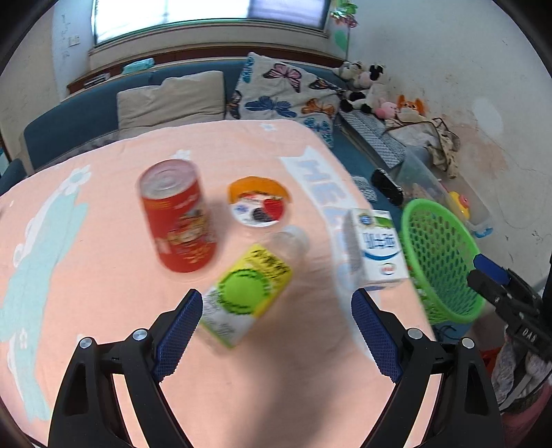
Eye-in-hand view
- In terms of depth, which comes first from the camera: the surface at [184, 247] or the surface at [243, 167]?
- the surface at [184, 247]
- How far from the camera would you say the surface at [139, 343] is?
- 6.2 cm
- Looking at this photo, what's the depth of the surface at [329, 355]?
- 20.2 cm
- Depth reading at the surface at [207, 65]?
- 82.3 cm
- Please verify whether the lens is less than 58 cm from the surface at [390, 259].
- yes
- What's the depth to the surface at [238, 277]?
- 19.6 cm
